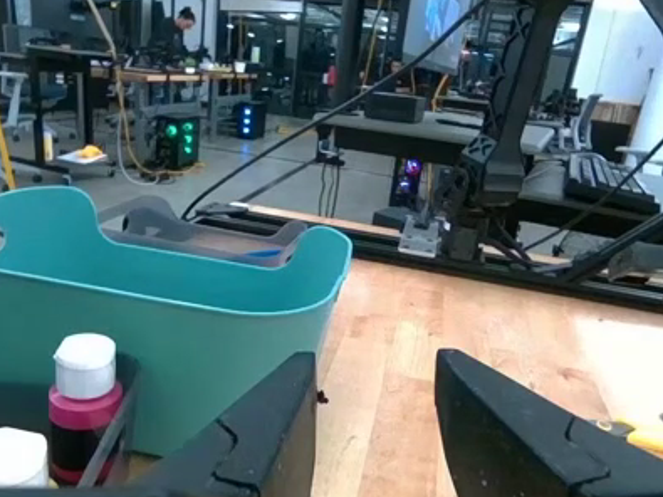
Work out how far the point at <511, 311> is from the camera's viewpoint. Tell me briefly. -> Close to 62.9 cm.
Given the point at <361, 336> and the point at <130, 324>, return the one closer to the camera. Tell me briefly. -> The point at <130, 324>.
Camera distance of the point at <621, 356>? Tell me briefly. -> About 55.1 cm.
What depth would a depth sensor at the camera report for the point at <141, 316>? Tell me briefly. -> Approximately 27.8 cm.
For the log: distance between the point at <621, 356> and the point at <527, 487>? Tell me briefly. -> Estimated: 56.1 cm.
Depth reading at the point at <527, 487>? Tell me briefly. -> 6.7 cm.
